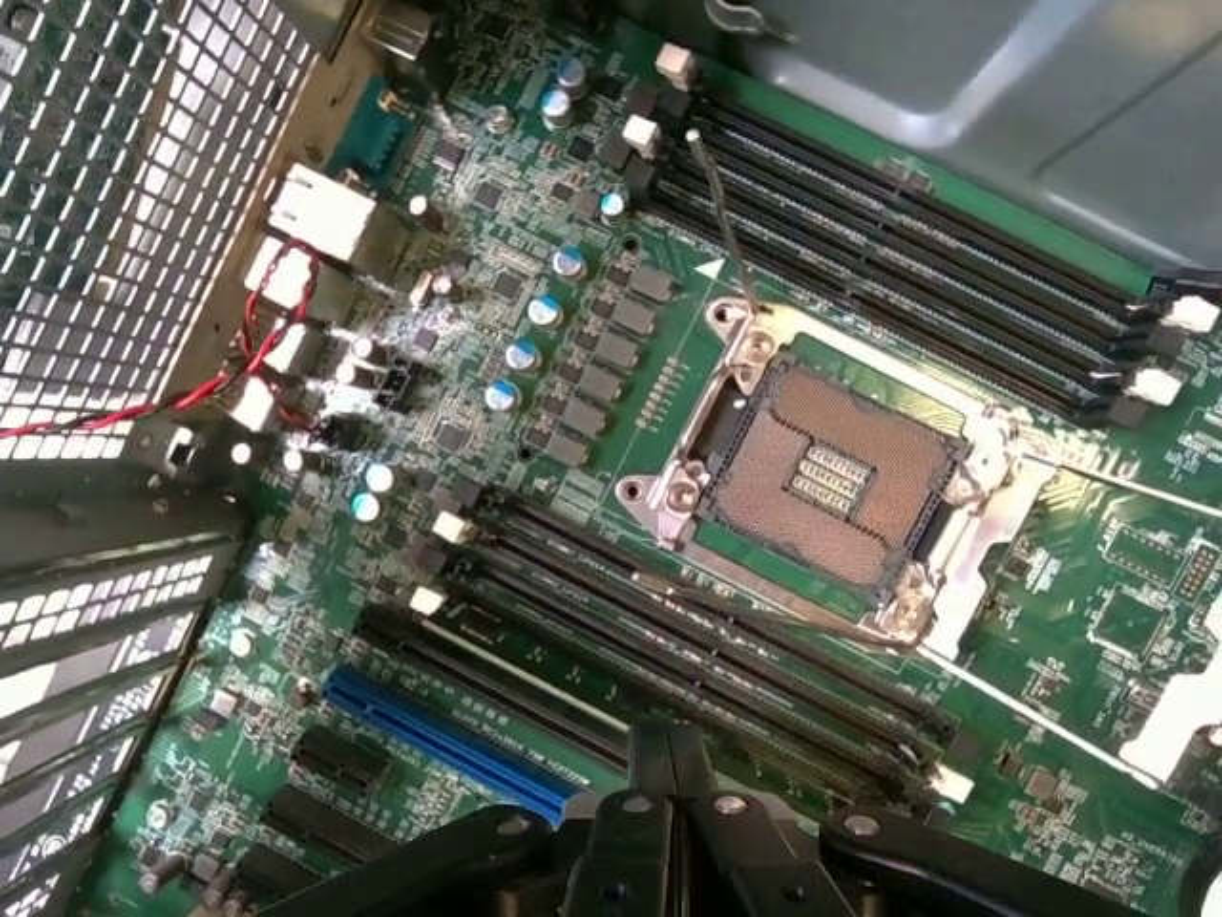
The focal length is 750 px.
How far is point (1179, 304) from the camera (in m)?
0.189
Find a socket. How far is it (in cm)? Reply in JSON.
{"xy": [825, 465], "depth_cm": 21.2}
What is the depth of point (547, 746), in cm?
21.8
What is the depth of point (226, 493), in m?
0.222
